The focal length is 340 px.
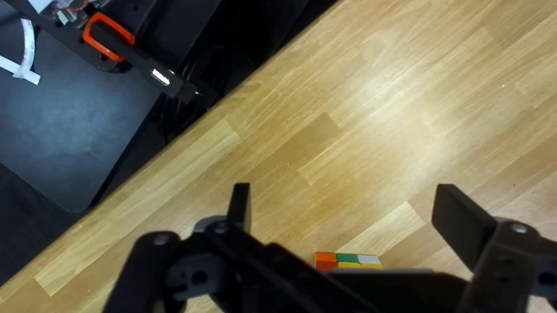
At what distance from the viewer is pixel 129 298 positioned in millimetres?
84

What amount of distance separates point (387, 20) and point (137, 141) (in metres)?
0.248

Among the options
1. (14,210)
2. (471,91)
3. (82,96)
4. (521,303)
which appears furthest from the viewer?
(14,210)

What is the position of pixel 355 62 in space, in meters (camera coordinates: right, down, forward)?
(0.066, -0.081, 0.289)

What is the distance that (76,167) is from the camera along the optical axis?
31.7 cm

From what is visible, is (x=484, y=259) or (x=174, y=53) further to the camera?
(x=174, y=53)

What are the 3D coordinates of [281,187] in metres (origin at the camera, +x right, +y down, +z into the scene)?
(0.002, 0.028, 0.305)

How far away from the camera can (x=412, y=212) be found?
11.79 inches

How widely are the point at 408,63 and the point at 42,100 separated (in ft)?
1.089

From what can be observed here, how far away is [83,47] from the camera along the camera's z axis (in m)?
0.296

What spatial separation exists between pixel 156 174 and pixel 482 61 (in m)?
0.300

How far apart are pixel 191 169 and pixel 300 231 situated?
11.5cm

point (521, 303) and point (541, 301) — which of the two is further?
point (541, 301)

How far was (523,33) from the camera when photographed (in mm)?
276

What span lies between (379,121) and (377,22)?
0.084 meters

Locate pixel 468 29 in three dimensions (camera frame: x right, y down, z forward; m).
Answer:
(0.159, -0.106, 0.279)

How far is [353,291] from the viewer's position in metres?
0.082

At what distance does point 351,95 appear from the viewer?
0.960ft

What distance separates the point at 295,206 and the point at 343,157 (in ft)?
0.204

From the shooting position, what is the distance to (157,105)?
30.4 cm

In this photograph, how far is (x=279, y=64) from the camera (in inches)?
11.58

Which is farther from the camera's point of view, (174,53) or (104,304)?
(104,304)

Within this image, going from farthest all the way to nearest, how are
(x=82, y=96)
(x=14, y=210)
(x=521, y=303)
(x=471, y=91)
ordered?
(x=14, y=210)
(x=82, y=96)
(x=471, y=91)
(x=521, y=303)
